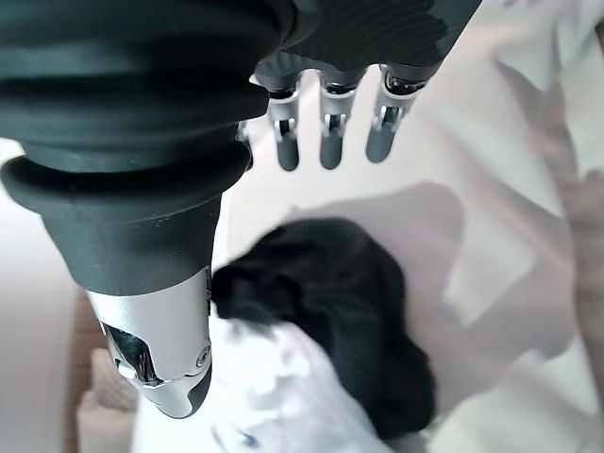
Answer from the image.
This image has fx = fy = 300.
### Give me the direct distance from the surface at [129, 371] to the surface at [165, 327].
About 2.1 cm.

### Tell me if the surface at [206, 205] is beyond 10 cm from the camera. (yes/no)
No.

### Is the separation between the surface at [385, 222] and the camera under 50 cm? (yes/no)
Yes.

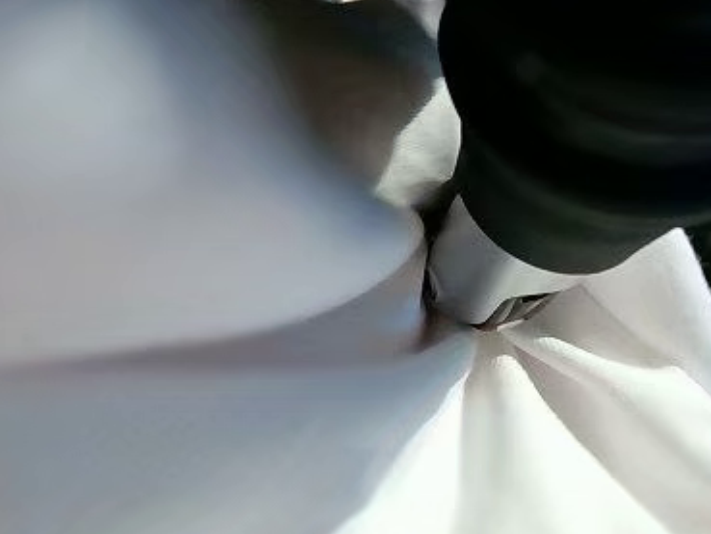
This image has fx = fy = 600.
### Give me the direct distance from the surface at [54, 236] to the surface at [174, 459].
About 4.0 cm.

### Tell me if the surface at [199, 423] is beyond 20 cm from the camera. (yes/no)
No.

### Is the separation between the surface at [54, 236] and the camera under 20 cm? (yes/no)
Yes.

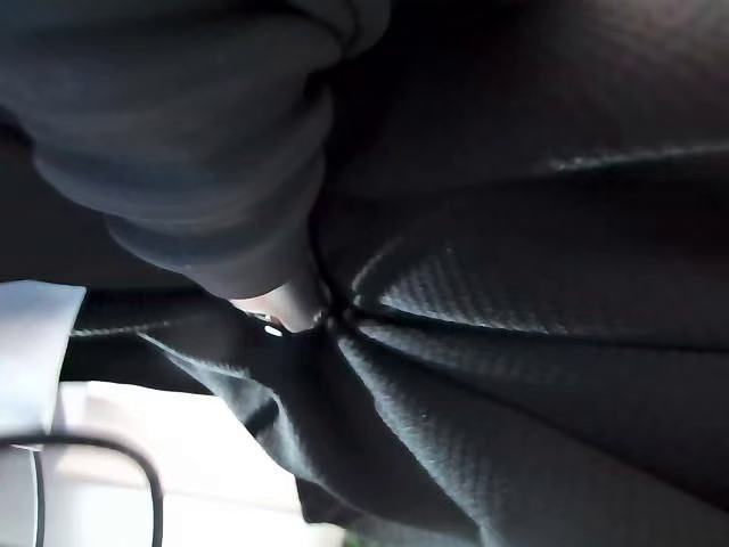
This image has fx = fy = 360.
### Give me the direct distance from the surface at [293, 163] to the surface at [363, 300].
About 3.3 cm.

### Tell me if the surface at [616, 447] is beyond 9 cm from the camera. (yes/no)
No.

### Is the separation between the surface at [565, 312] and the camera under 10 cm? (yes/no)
Yes.

